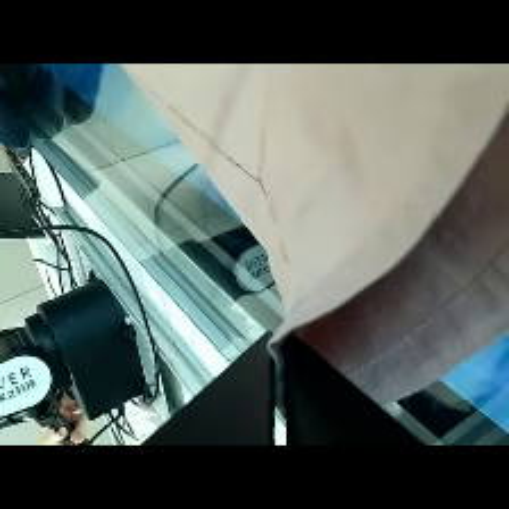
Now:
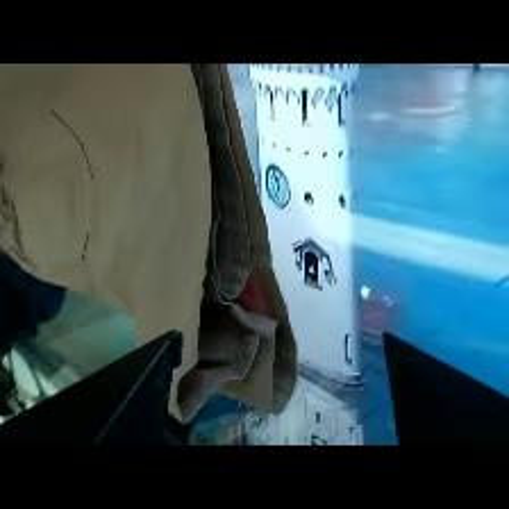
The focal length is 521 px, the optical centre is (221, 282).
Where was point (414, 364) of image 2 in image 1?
on the gripper
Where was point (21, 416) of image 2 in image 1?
on the gripper
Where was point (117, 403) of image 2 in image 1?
on the gripper
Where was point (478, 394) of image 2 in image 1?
on the gripper
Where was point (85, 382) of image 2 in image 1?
on the gripper
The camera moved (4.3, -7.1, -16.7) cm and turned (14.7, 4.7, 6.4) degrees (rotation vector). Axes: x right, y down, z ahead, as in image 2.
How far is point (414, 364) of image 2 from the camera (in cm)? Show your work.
In image 1: it moves with the camera, so can't triangulate
Estimated depth ≈ 13.8 cm
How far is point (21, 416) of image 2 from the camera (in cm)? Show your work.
In image 1: it moves with the camera, so can't triangulate
Estimated depth ≈ 10.8 cm
